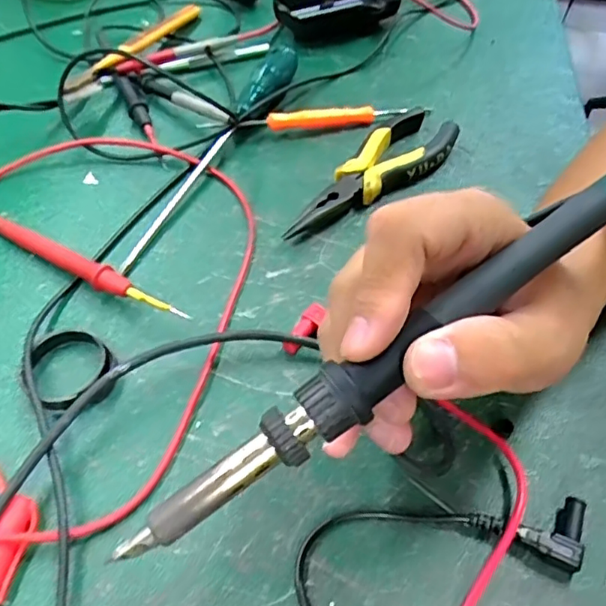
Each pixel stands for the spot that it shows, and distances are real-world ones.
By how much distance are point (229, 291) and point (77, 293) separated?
8.4 centimetres

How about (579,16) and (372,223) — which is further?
(579,16)

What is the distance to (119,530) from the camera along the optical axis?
0.24 m

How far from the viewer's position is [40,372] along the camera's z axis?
11.29 inches

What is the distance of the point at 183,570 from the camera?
0.23 metres

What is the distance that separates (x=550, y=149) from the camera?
40.5 cm

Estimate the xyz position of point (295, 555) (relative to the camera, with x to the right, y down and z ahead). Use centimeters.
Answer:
(-0.3, 10.5, 23.6)

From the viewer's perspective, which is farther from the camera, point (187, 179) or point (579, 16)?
point (579, 16)

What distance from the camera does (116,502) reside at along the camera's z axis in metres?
0.25

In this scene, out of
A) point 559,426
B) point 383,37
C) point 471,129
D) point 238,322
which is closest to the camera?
point 559,426

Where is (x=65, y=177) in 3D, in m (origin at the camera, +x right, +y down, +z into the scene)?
(-0.156, -0.082, 0.373)

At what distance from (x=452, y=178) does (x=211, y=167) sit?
0.534 feet

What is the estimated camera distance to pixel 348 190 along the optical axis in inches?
14.03

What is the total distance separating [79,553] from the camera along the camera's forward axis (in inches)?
9.20

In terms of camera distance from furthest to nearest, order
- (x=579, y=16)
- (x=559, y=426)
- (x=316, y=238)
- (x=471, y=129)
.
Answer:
(x=579, y=16)
(x=471, y=129)
(x=316, y=238)
(x=559, y=426)

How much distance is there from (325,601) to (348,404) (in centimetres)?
10.2

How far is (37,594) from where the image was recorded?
22.5 cm

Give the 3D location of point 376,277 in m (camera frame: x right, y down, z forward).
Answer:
(0.023, -0.008, 0.174)

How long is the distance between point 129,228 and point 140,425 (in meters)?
0.14

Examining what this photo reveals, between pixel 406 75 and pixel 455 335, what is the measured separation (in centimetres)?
34.8

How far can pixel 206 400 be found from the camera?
0.28 m

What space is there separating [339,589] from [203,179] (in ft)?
0.85

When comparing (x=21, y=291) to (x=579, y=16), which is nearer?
(x=21, y=291)
